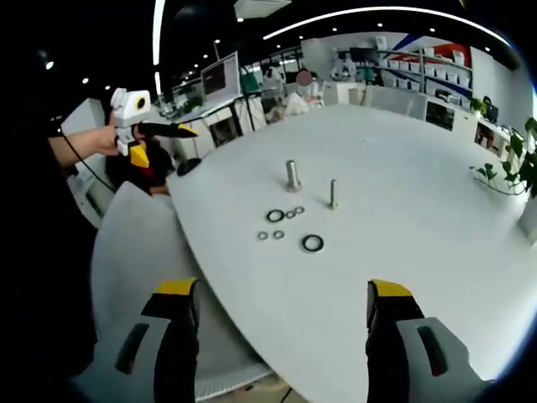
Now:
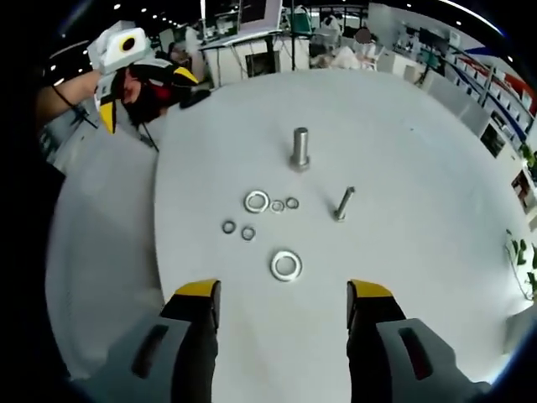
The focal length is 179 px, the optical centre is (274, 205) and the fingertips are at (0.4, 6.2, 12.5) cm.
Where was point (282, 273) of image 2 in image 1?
[311, 249]
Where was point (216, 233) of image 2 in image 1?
[255, 242]
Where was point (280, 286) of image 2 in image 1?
[314, 257]
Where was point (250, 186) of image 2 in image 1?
[266, 209]
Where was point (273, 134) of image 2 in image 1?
[267, 173]
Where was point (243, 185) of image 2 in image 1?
[261, 210]
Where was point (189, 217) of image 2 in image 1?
[227, 240]
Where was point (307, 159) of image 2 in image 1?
[299, 182]
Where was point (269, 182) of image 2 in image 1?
[278, 203]
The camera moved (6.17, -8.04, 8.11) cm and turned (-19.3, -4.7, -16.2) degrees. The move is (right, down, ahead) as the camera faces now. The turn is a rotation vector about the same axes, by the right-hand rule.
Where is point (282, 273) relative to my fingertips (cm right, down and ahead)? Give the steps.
Match in image 1: (311, 249)
Lens distortion: small
Corrected for the turn = (311, 249) rotated by (19.3, 4.7, 16.2) degrees = (320, 199)
Parallax in y = 199 - 273 = -74 px
Pixels from centre = 199 - 205 = -6 px
Depth = (focal length × move down - pixels from centre × move ahead) / parallax = (179 × (-8.04) - (-6) × 8.11) / (-74) = (-1439.16 - (-48.66)) / (-74) = -1390.5 / (-74) = 18.8 cm
Right of the camera ≈ 0.8 cm
Down from the camera ≈ 7.6 cm
Offset = (right, down, depth) - fingertips = (0.8, 7.6, 18.8) - (0.4, 6.2, 12.5) = (0.4, 1.4, 6.3) cm
Is that point where the fingertips would close? no
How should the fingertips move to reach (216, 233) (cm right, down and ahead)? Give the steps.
Match in image 1: (255, 242)
Lens distortion: small
Corrected for the turn = (255, 242) rotated by (19.3, 4.7, 16.2) degrees = (269, 177)
Parallax in y = 177 - 233 = -56 px
Pixels from centre = 177 - 205 = -28 px
Depth = (focal length × move down - pixels from centre × move ahead) / parallax = (179 × (-8.04) - (-28) × 8.11) / (-56) = (-1439.16 - (-227.08)) / (-56) = -1212.08 / (-56) = 21.6 cm
Right of the camera ≈ -7.4 cm
Down from the camera ≈ 3.6 cm
Offset = (right, down, depth) - fingertips = (-7.4, 3.6, 21.6) - (0.4, 6.2, 12.5) = (-7.8, -2.6, 9.1) cm
Is that point where the fingertips would close? no
